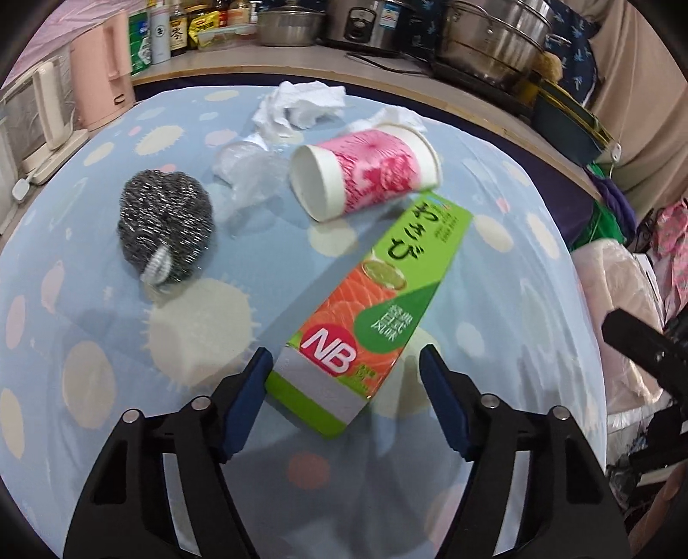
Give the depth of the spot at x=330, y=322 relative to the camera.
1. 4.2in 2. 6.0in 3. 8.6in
1.
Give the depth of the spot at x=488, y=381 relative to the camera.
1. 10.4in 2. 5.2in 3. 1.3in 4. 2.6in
2.
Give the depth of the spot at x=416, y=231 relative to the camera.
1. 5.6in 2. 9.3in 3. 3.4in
1.
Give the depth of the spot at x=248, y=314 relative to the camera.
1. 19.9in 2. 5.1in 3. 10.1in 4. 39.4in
2.
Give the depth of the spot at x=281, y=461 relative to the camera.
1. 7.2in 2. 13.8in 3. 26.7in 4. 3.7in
4.
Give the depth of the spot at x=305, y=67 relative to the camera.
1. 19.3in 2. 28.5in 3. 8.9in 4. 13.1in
4.
